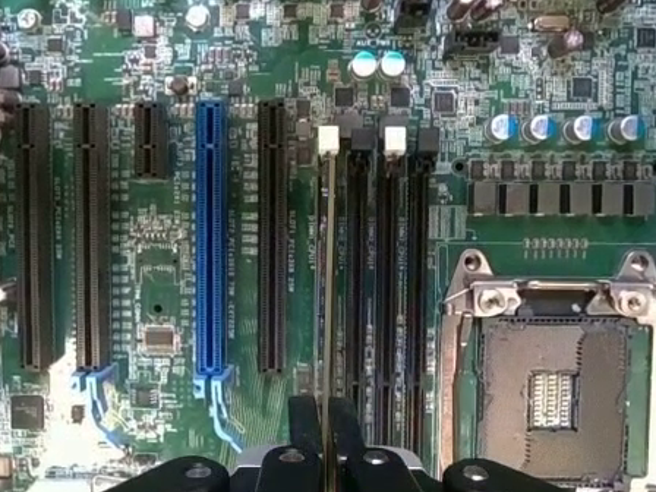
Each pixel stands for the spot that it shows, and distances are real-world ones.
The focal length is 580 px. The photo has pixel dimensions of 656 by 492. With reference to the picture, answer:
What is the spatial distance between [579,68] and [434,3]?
0.053 m

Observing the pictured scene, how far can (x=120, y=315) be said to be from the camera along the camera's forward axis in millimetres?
196

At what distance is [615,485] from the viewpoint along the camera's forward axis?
206mm

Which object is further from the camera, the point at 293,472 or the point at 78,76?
the point at 78,76

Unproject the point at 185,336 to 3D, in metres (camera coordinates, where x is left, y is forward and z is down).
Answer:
(0.050, 0.198, 0.031)

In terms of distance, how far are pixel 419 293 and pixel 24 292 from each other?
13.2cm

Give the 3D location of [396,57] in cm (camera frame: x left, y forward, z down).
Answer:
(-2.2, 18.7, -6.1)

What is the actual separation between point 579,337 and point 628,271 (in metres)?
0.028

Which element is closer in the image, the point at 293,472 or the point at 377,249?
the point at 293,472

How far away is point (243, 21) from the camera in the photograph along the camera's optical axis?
0.192m

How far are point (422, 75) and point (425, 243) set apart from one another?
2.23 inches

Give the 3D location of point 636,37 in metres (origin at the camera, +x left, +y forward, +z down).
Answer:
(-0.102, 0.199, -0.070)

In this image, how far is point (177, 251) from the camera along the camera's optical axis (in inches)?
7.71

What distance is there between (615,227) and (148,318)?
0.162 meters

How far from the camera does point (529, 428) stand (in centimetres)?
20.3

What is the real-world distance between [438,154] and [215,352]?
99 millimetres

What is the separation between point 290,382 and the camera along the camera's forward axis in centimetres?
20.0

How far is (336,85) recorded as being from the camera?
195 millimetres

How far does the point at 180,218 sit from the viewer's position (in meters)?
0.195

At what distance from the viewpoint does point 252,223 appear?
0.196 metres
